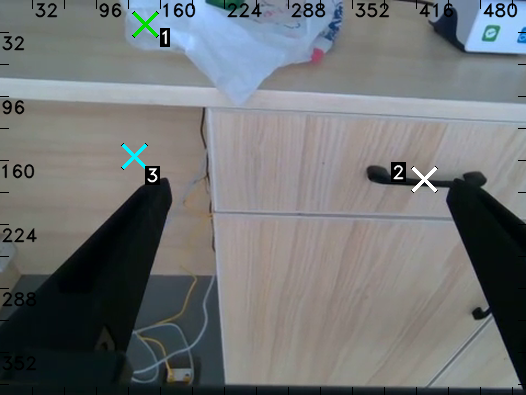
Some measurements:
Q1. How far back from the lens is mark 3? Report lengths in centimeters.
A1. 94

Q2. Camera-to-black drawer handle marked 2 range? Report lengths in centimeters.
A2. 37

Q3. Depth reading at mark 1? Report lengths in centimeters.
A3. 27

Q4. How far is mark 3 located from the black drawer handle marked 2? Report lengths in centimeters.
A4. 75

